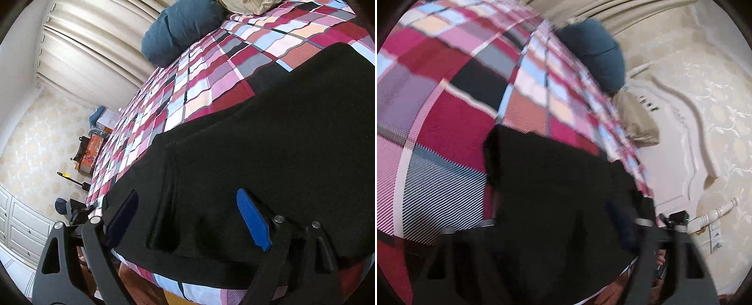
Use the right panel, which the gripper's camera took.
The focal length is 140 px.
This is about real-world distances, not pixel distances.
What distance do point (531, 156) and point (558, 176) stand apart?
0.125 feet

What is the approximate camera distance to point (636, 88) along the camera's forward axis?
3.960 feet

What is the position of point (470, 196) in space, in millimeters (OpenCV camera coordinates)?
(-65, 27, 80)

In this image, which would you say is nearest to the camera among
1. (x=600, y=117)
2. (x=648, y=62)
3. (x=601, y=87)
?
(x=600, y=117)

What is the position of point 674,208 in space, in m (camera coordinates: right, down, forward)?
(0.718, 0.337, 0.692)

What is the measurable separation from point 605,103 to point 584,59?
0.290 meters

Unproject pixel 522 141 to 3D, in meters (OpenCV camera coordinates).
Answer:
(-0.037, -0.014, 0.125)

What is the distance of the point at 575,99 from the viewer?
34.5 centimetres

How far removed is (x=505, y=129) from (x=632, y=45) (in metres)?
1.886

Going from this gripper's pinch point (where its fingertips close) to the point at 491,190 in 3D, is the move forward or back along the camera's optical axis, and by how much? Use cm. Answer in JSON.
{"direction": "back", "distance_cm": 3.4}

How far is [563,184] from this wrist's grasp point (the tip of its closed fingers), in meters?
0.021

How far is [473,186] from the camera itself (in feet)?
0.279

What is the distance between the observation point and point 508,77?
0.162m

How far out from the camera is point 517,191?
107 millimetres

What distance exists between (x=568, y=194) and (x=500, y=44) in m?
0.262

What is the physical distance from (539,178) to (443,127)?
0.094m

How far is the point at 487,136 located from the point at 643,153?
1089 mm

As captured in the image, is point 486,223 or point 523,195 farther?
point 523,195

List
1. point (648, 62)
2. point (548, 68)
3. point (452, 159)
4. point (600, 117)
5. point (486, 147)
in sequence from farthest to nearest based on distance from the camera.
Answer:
point (648, 62), point (600, 117), point (548, 68), point (486, 147), point (452, 159)

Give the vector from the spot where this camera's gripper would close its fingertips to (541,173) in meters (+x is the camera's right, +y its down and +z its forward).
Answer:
(-0.021, -0.019, 0.002)

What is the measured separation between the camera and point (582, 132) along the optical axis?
28.9 cm

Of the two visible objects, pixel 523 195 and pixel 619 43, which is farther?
pixel 619 43

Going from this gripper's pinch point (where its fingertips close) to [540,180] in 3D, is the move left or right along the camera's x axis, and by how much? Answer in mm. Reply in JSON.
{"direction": "left", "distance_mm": 22}

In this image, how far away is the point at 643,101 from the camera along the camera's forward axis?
3.640 feet

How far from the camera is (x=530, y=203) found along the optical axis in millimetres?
112

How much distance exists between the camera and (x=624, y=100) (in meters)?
0.872
